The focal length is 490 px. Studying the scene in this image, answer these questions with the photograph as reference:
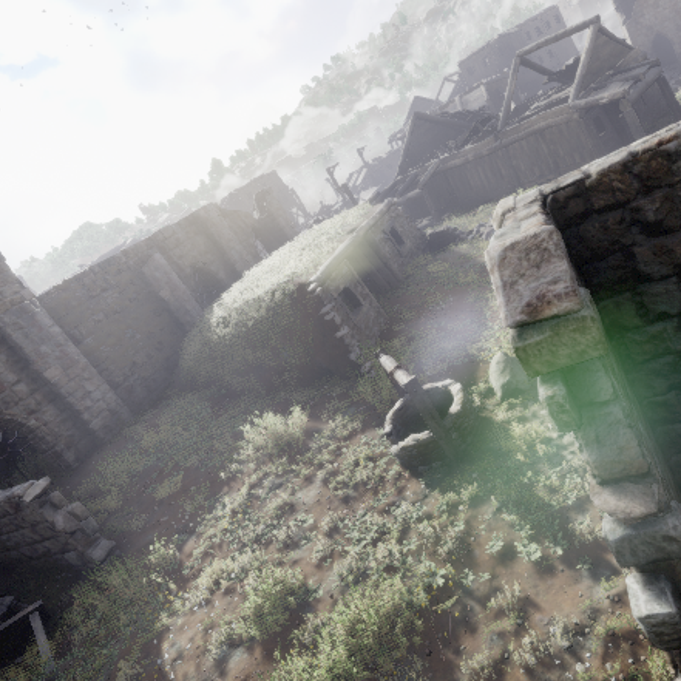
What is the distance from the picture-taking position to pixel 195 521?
1166 cm

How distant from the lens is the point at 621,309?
458 centimetres

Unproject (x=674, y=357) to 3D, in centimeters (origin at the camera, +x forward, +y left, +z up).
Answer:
(466, -334, -17)

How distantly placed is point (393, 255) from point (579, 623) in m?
14.0

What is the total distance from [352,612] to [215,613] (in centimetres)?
258

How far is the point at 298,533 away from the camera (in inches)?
396

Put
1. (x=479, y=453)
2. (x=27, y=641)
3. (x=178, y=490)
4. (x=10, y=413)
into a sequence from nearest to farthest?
(x=479, y=453), (x=27, y=641), (x=178, y=490), (x=10, y=413)

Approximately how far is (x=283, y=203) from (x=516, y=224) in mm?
68132

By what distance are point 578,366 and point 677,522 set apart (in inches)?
51.1

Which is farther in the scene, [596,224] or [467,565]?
[467,565]

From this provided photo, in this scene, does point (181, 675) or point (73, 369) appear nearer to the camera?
point (181, 675)

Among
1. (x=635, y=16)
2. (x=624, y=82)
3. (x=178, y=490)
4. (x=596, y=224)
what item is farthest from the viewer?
(x=635, y=16)

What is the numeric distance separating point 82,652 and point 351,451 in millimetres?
5684

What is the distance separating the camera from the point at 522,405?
34.0 ft

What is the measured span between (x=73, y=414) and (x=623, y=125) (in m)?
26.5

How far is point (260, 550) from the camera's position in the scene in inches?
398

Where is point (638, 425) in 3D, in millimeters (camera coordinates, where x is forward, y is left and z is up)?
(3693, -2315, -650)

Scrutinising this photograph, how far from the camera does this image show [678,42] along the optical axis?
117ft

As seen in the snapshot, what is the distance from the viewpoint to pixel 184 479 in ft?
43.1

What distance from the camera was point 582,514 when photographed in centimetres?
769

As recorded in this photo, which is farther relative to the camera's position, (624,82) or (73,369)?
(624,82)

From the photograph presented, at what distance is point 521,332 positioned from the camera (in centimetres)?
339

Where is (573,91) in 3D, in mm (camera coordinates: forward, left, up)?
(21623, -11210, 11958)
